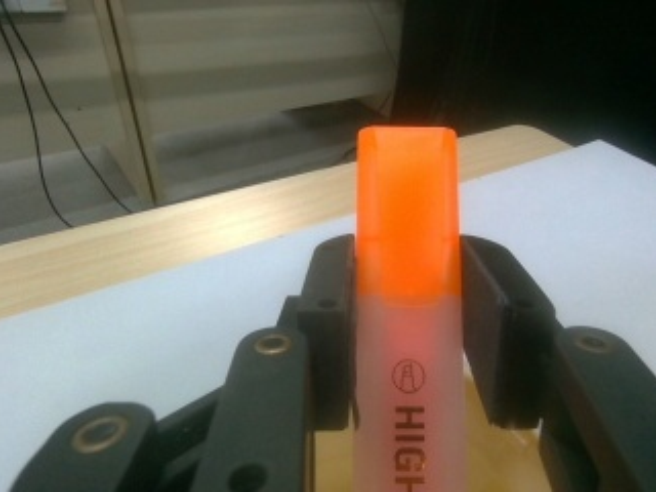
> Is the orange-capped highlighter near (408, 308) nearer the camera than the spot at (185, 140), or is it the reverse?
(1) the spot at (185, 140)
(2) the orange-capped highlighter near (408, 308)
(2) the orange-capped highlighter near (408, 308)
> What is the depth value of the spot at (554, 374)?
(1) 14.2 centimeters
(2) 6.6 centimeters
(2) 6.6 centimeters
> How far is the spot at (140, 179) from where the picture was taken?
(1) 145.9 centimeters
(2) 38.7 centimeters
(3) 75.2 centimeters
(1) 145.9 centimeters
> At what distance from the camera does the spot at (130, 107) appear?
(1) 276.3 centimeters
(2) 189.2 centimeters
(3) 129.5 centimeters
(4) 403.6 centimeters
(3) 129.5 centimeters
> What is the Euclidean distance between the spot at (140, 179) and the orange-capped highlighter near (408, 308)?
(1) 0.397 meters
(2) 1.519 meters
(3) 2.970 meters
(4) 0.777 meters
(2) 1.519 meters
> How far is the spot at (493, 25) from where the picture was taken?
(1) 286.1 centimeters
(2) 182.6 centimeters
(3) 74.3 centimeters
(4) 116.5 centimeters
(4) 116.5 centimeters
